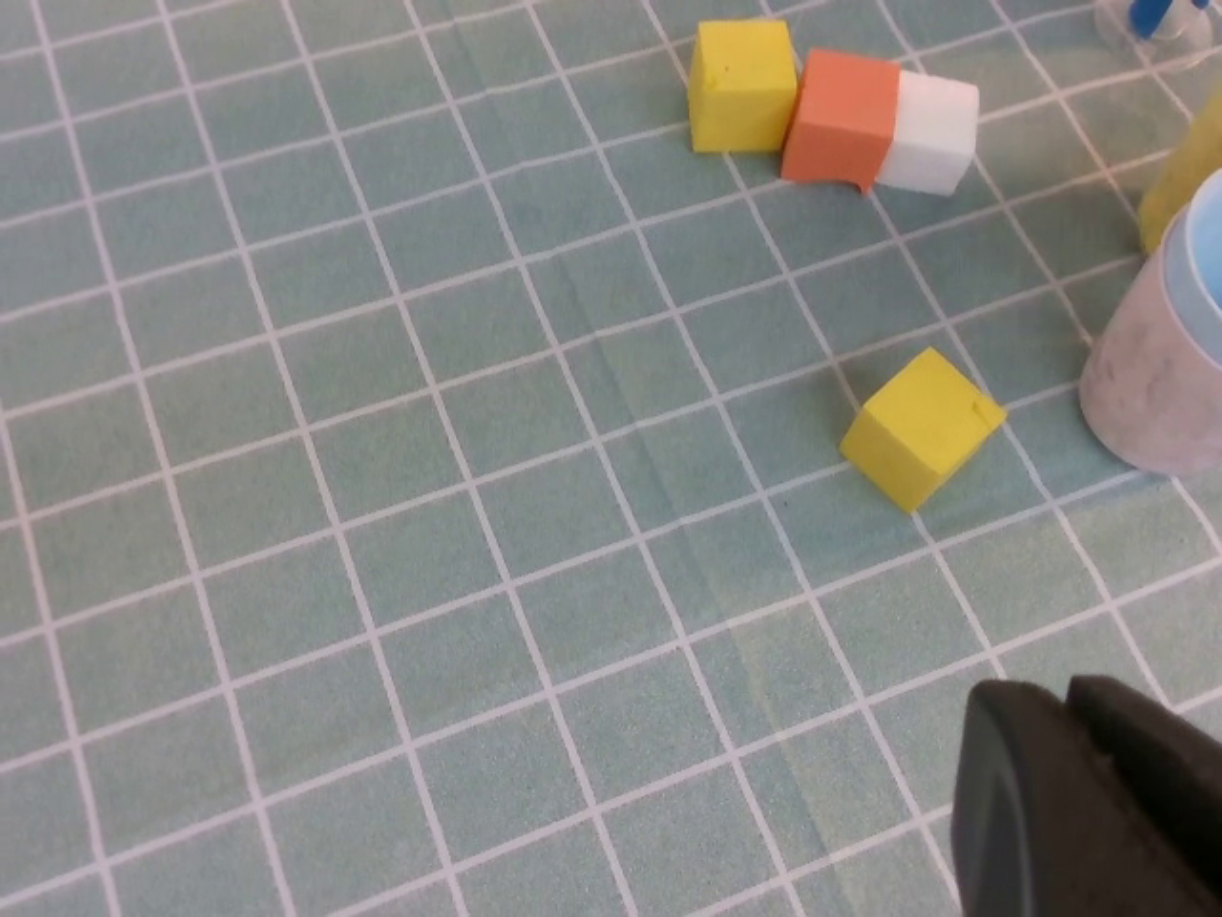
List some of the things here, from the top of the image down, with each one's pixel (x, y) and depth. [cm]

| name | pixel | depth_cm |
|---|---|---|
| yellow cube | [743, 79] | 43.9 |
| orange cube | [842, 123] | 43.5 |
| white cube | [930, 151] | 44.4 |
| pink cup | [1150, 388] | 38.4 |
| yellow object | [928, 421] | 38.6 |

